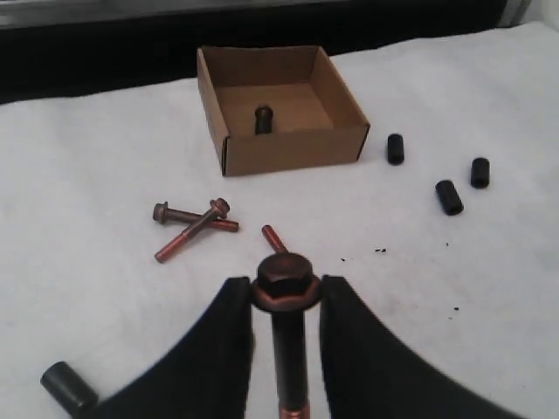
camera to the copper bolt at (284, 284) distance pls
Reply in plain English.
Approximately 111 millimetres.

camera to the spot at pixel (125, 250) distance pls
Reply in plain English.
Approximately 350 millimetres.

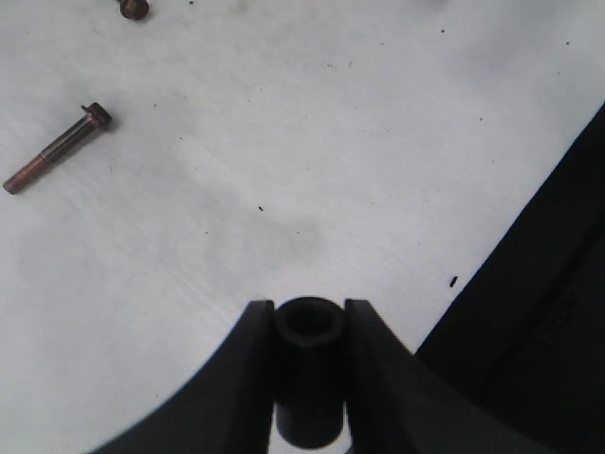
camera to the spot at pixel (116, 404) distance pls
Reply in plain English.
Approximately 270 millimetres.

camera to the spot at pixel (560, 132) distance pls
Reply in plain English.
Approximately 360 millimetres.

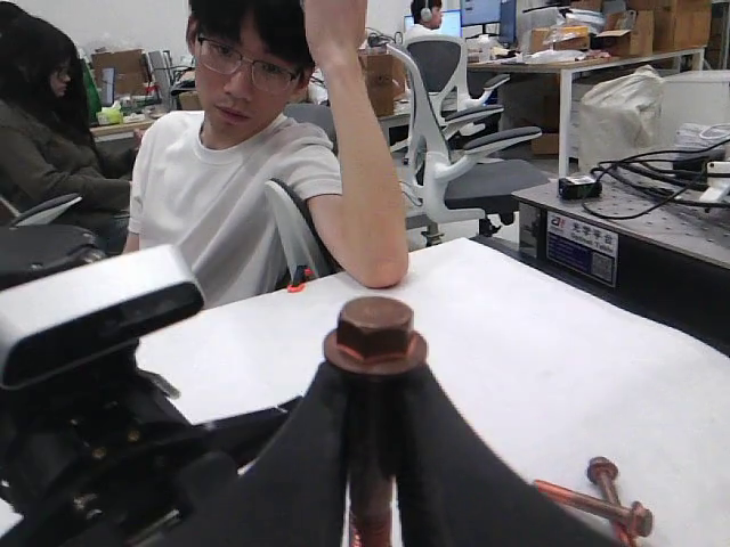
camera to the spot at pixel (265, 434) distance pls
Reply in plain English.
Approximately 231 millimetres.

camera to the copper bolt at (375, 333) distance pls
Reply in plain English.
Approximately 87 millimetres.

